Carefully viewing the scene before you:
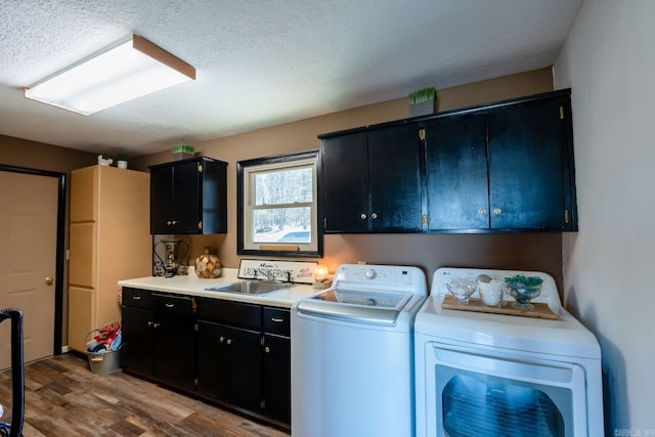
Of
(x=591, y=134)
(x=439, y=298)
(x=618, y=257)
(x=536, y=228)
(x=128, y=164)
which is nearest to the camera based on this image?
(x=618, y=257)

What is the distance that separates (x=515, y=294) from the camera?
61.8 inches

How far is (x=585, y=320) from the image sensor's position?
142 cm

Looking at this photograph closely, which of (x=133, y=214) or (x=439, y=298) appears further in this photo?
(x=133, y=214)

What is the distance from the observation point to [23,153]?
10.2ft

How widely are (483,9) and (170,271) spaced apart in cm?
338

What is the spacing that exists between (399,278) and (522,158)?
3.41 ft

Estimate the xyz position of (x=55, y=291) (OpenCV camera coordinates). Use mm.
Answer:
(-3025, 809, 3312)

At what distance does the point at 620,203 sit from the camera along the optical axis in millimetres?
1082

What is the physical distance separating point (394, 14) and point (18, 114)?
3058 millimetres

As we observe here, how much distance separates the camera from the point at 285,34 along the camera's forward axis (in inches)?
60.7

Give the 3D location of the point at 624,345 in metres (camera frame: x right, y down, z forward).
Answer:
(1.05, 0.45, 1.06)

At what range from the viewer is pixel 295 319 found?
5.81 feet

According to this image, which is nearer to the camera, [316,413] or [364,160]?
[316,413]

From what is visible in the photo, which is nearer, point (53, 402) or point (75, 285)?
point (53, 402)

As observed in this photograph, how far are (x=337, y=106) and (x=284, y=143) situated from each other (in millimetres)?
642

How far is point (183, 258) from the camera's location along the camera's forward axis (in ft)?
11.2

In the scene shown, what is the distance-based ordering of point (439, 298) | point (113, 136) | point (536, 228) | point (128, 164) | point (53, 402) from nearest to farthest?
point (536, 228) → point (439, 298) → point (53, 402) → point (113, 136) → point (128, 164)

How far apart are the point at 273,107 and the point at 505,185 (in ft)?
5.91

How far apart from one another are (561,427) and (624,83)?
1.30 m

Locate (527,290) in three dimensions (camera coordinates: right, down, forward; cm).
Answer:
(104, 37, 155)

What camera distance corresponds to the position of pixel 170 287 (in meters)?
2.55

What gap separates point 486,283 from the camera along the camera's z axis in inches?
61.2
